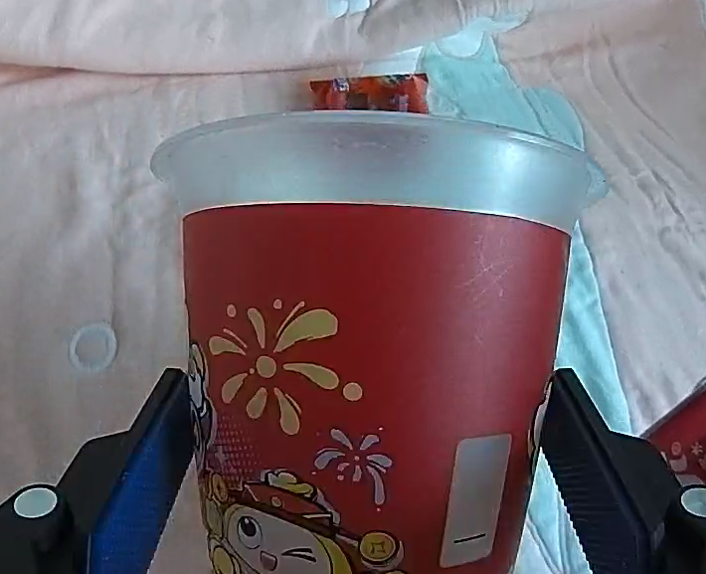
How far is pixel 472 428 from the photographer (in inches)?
3.43

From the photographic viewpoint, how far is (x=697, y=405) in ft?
0.576

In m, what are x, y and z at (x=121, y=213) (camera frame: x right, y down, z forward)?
(-0.130, -0.039, 0.325)

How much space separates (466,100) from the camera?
0.452 meters

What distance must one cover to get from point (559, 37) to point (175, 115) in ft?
1.109

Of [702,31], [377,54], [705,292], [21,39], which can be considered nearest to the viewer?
[21,39]

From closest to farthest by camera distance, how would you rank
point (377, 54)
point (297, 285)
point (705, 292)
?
point (297, 285), point (705, 292), point (377, 54)

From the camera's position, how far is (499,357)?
0.289 feet

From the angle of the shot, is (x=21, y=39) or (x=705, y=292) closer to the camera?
(x=21, y=39)

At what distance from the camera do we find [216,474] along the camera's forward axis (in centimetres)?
9.5

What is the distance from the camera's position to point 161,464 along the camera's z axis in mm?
98

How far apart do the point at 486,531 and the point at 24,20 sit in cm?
39.7

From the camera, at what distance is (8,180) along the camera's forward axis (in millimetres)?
321

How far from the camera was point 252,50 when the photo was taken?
1.324ft

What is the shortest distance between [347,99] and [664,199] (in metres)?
0.253

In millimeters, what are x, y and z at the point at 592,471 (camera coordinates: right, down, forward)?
(38, 30, 90)

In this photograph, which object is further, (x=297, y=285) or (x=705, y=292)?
(x=705, y=292)

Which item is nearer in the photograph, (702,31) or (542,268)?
(542,268)

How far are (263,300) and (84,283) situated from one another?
24.3 cm

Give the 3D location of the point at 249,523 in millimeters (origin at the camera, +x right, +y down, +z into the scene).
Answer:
(-16, 37, 90)

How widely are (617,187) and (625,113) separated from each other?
0.359 ft

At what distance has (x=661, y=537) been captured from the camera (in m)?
0.072

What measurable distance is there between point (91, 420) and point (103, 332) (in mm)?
47
